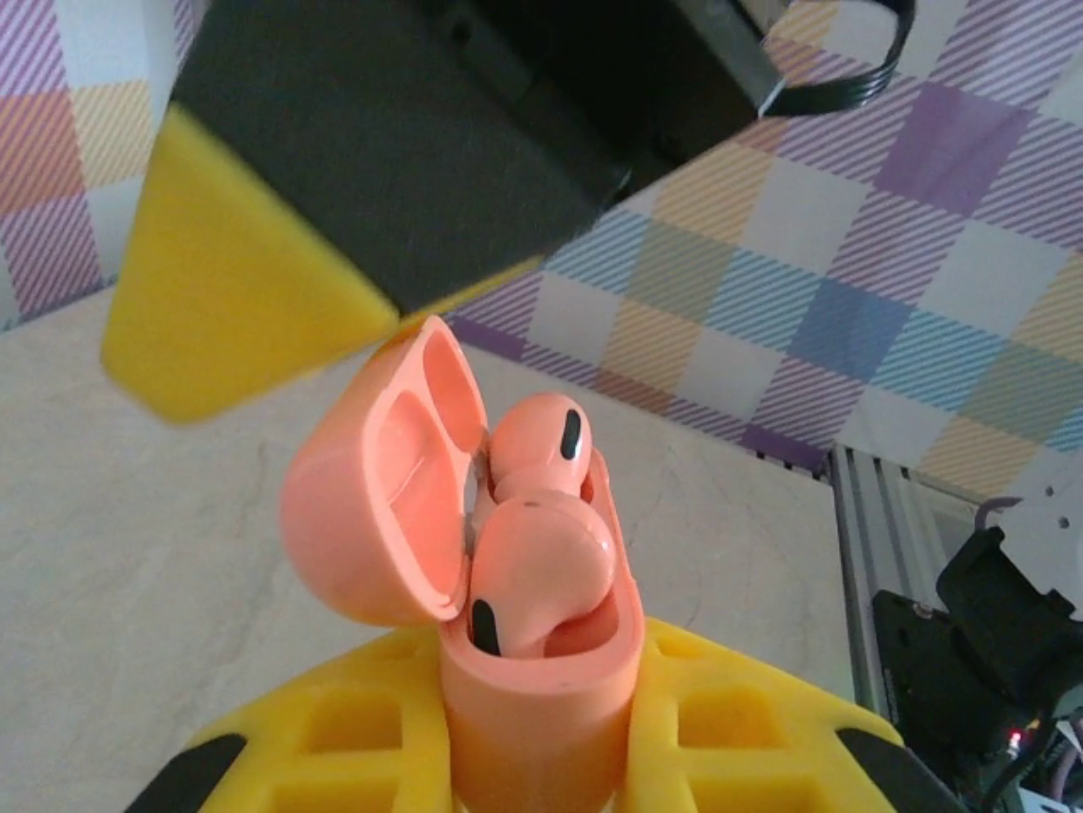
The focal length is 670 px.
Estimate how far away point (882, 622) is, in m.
0.49
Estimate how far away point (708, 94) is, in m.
0.09
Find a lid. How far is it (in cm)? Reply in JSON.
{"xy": [374, 512], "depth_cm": 5.6}
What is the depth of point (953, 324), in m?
0.62
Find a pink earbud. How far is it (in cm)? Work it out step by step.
Position in the image: (544, 568)
Edges: (472, 563), (609, 586)
Apparent span = √((609 − 472)² + (586 − 563)²) = 139 px
True span ≈ 1.4 cm
Depth = focal length × true span ÷ apparent span = 670 × 1.4 ÷ 139 = 6.7 cm
